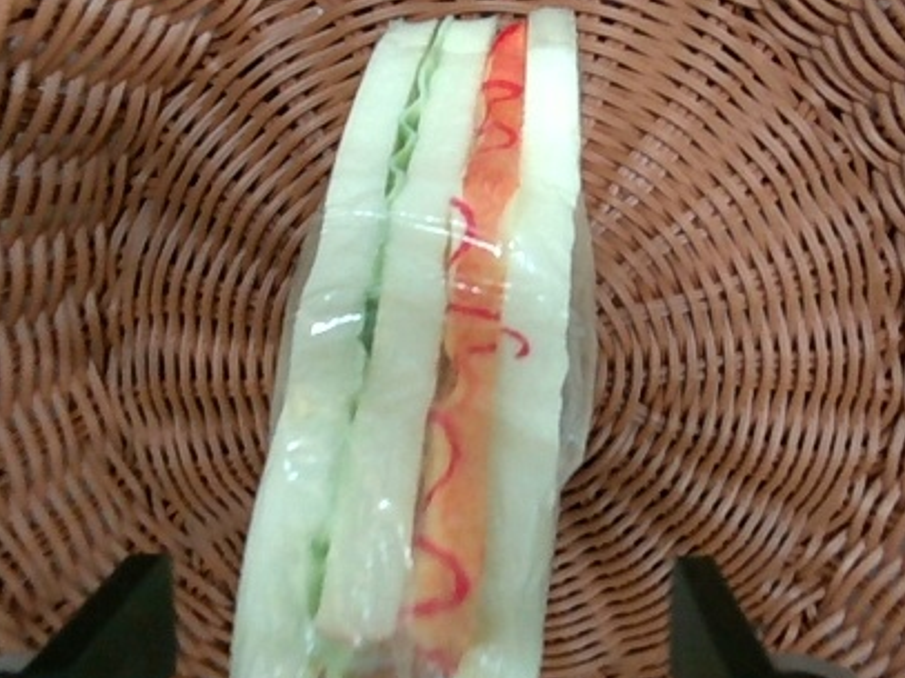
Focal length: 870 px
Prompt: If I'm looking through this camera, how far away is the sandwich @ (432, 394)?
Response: 14.2 centimetres

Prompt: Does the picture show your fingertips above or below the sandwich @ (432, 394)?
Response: below

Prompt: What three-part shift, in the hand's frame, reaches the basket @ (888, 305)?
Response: right by 11.9 centimetres, up by 3.8 centimetres and forward by 7.4 centimetres

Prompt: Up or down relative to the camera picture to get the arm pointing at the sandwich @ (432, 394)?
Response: up

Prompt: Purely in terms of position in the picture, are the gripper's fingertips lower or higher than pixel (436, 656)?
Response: higher

